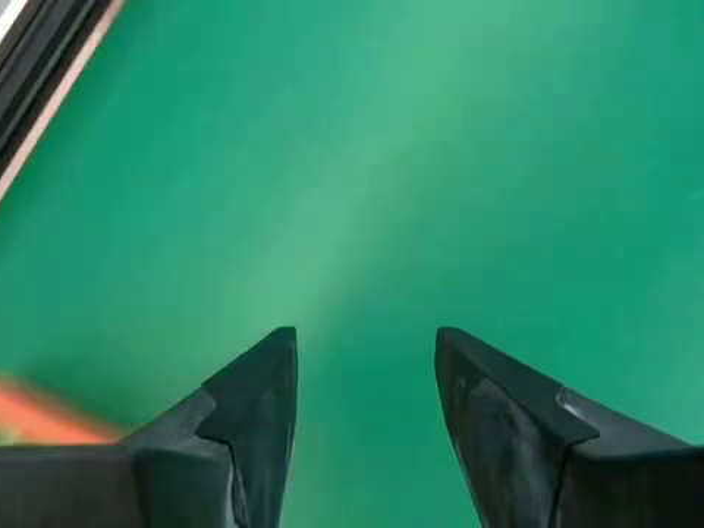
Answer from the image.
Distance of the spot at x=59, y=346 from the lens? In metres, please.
~0.203 metres.
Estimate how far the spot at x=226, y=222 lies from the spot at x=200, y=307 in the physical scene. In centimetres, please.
~4.0 centimetres.
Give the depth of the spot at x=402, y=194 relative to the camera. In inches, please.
~8.7 inches.
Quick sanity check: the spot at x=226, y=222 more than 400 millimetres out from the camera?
No.
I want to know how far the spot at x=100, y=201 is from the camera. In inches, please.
~8.4 inches.
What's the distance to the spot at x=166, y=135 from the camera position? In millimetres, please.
~219 millimetres.
